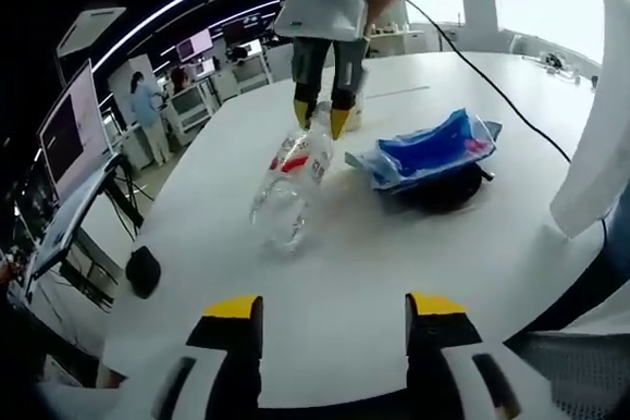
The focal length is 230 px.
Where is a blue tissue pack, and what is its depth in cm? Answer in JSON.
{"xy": [403, 160], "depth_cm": 25.1}
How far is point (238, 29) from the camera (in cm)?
248.2
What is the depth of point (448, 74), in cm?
63.3
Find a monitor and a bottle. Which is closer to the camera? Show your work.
Monitor: at (199, 42), depth ≈ 241.9 cm
Bottle: at (286, 200), depth ≈ 22.8 cm
Compare the depths: 22.8 < 241.9
Closer to the camera: bottle
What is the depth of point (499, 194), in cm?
23.2
